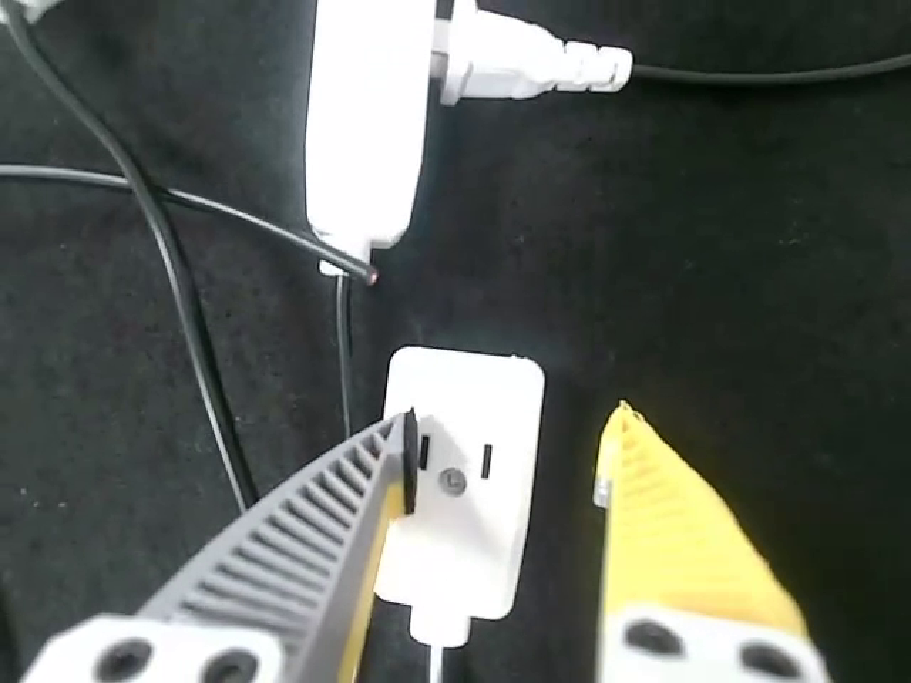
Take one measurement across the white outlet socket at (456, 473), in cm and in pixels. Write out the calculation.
Physical size: about 5.8 cm
Edge pixels: (438, 644), (469, 353)
Apparent size = sqrt((469 - 438)^2 + (644 - 353)^2) = 293 px
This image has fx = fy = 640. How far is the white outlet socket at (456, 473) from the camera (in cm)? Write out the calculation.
Depth = focal length * physical size / apparent size = 640 * 5.8 / 293 = 12.7 cm
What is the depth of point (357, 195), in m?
0.12
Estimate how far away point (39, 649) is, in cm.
14.4
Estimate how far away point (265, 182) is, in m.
0.14
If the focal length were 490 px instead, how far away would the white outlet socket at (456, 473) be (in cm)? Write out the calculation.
Depth = focal length * physical size / apparent size = 490 * 5.8 / 293 = 9.7 cm
